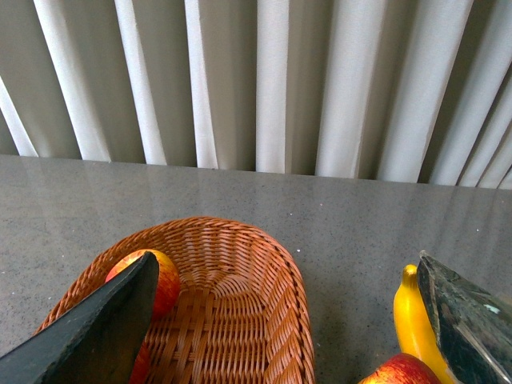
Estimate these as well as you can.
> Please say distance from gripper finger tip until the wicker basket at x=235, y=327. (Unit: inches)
10.4 inches
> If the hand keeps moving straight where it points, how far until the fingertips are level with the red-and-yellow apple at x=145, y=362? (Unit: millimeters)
93 millimeters
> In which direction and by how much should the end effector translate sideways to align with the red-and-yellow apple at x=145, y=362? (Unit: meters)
0.107 meters left
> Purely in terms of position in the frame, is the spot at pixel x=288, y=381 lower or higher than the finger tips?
lower
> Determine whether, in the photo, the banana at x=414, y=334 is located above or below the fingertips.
below
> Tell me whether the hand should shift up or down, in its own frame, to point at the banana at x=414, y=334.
down
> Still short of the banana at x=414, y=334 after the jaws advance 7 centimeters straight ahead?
yes
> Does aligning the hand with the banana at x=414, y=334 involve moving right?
yes
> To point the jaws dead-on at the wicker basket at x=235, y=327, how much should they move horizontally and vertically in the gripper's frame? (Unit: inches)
1.2 inches left, 8.6 inches down
